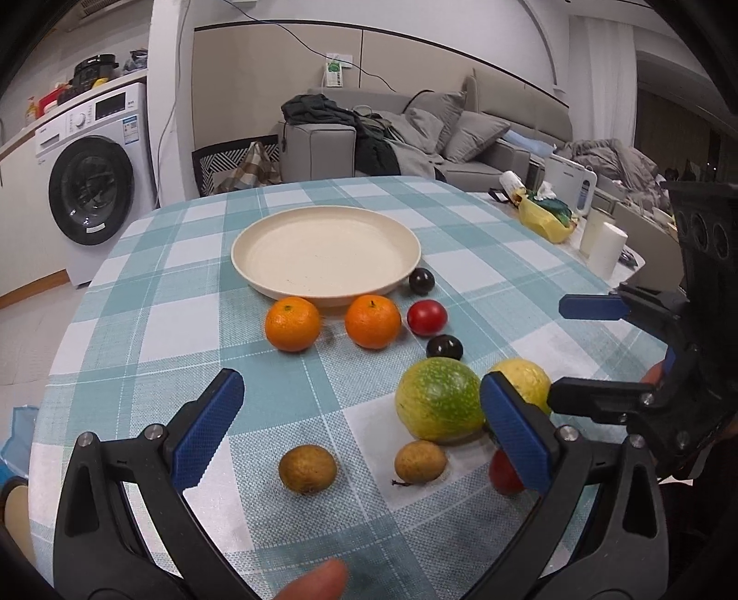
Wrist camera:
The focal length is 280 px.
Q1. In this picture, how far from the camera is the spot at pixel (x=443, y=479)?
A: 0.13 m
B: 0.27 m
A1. A

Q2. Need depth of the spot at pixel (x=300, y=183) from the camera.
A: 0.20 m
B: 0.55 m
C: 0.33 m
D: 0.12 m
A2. B

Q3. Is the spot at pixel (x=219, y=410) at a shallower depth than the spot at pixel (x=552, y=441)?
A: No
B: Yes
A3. A

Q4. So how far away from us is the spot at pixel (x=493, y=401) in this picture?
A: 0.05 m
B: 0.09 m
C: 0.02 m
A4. B

